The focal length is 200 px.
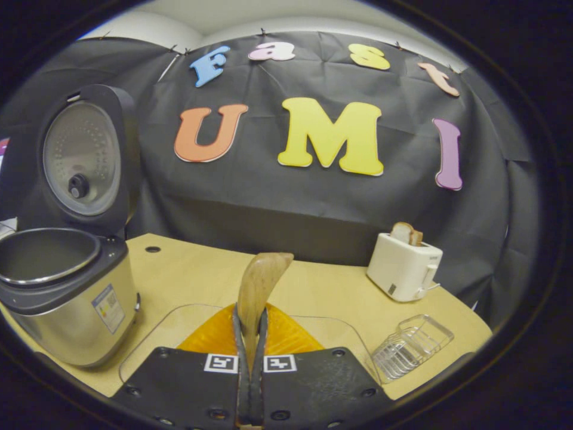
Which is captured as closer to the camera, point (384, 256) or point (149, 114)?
point (384, 256)

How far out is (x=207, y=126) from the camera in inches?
29.44

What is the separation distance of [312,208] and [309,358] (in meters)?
0.61

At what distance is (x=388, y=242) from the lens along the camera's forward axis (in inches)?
20.50

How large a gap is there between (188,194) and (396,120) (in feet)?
2.97

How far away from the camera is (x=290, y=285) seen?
47.2 cm

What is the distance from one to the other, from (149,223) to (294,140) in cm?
81.3

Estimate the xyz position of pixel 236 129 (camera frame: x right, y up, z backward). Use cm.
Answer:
(-18.5, 40.3, -72.1)

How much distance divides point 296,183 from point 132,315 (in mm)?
622

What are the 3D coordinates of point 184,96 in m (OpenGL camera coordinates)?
(-0.498, 0.753, -0.777)

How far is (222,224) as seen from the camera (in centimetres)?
73.9

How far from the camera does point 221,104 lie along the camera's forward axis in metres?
0.74

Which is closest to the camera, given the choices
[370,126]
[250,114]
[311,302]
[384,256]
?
[311,302]

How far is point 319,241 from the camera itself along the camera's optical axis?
2.222ft

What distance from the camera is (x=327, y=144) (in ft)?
2.11

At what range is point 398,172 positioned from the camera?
1.929 feet

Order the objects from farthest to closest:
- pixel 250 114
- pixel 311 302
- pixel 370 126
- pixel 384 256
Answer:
pixel 250 114 → pixel 370 126 → pixel 384 256 → pixel 311 302

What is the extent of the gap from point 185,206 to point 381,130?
858mm

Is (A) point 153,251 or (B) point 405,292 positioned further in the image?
(A) point 153,251

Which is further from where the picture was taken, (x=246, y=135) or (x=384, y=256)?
(x=246, y=135)

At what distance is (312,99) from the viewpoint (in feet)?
2.13

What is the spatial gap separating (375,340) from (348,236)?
1.416 ft

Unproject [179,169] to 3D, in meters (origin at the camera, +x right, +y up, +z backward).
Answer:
(-0.464, 0.245, -0.766)
